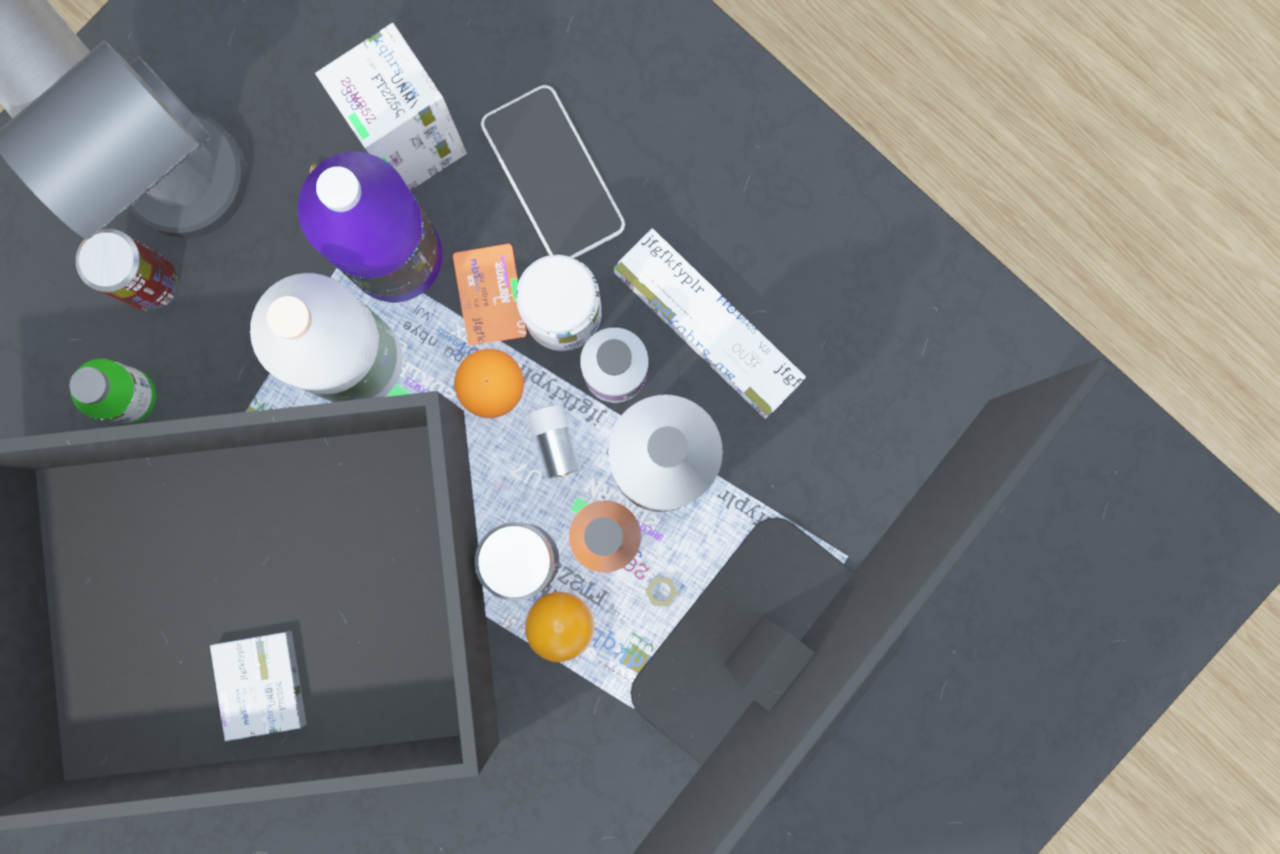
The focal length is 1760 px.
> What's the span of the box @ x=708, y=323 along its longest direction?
Roughly 0.19 metres at its longest.
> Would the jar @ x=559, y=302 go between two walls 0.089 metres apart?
yes
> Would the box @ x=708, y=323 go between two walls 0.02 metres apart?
no
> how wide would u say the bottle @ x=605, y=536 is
I'd say 0.06 metres.
